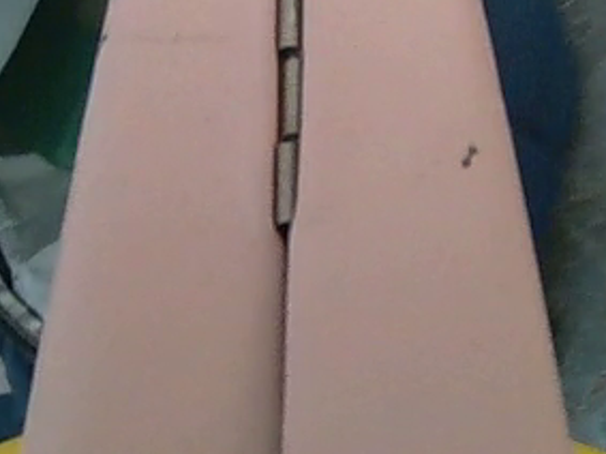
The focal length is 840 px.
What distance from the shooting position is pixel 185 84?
0.065 m

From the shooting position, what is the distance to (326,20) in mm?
69

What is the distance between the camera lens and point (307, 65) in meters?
0.066

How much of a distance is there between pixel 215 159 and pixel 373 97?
0.53 inches

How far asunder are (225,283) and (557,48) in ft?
0.785

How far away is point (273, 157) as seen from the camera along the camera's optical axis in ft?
0.204

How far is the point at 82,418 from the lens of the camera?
0.054 meters

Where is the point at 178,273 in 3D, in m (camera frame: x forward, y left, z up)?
(0.058, 0.008, -0.003)

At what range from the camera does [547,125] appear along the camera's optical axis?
0.869 feet

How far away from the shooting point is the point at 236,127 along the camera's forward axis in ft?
0.208

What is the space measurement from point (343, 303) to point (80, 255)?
1.8 cm

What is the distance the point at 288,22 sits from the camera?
0.226 ft

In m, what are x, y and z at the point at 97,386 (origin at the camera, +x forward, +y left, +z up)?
(0.055, 0.013, -0.010)

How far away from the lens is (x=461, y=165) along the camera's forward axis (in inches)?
2.43

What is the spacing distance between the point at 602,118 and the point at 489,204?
0.724 ft

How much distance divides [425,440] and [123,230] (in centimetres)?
2.4

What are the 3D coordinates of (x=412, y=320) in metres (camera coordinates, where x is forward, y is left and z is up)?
(0.056, -0.007, -0.006)

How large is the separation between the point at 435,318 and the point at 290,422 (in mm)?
12
